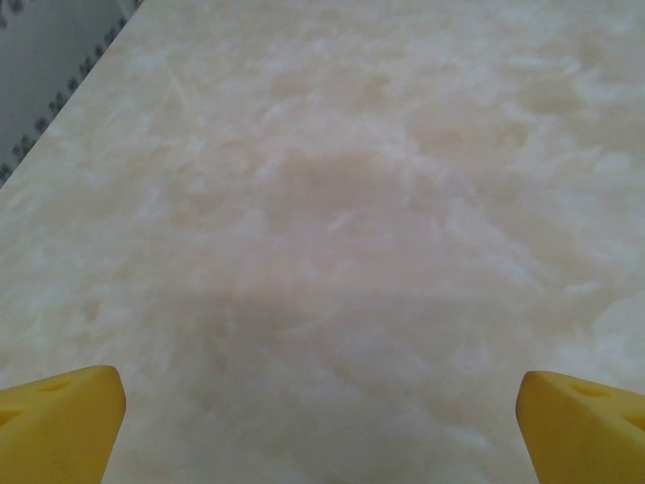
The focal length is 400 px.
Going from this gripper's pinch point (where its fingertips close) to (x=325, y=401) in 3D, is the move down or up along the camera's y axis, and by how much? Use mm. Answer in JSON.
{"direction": "down", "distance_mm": 30}

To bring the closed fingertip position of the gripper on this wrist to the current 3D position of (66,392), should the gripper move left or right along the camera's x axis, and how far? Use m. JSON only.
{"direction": "left", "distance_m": 0.050}

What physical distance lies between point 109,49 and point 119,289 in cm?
25.7

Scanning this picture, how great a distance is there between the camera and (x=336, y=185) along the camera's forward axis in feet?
0.750

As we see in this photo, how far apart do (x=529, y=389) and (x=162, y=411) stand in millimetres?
144

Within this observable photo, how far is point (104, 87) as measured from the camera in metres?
0.316

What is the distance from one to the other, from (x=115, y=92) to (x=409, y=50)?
0.230 metres

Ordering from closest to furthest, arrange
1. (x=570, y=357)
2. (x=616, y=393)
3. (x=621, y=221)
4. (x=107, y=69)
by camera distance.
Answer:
(x=616, y=393) → (x=570, y=357) → (x=621, y=221) → (x=107, y=69)

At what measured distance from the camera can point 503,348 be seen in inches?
6.57

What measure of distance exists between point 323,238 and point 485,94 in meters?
0.152

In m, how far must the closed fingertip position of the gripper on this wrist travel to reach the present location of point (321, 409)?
0.076

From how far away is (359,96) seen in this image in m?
0.271

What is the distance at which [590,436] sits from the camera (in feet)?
0.233

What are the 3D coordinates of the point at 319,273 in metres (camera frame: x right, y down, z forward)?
(0.002, 0.014, 0.197)

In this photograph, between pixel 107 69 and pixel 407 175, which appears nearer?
pixel 407 175

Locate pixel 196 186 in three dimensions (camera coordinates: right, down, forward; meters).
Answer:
(-0.073, -0.036, 0.241)

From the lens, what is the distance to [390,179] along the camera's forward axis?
22.6cm

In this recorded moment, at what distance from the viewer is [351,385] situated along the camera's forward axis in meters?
0.166

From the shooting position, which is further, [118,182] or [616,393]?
[118,182]

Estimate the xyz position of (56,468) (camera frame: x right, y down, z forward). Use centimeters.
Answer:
(-4.9, 4.2, 7.4)

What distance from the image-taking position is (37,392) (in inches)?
3.05

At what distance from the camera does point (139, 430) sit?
0.165m

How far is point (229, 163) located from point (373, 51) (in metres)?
0.145

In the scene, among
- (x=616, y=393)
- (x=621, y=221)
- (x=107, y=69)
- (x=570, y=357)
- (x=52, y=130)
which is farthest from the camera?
(x=107, y=69)

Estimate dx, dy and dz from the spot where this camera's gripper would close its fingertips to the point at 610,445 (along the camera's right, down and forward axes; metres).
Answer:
(0.049, 0.000, -0.027)

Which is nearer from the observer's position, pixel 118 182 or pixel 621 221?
pixel 621 221

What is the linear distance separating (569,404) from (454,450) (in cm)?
8.5
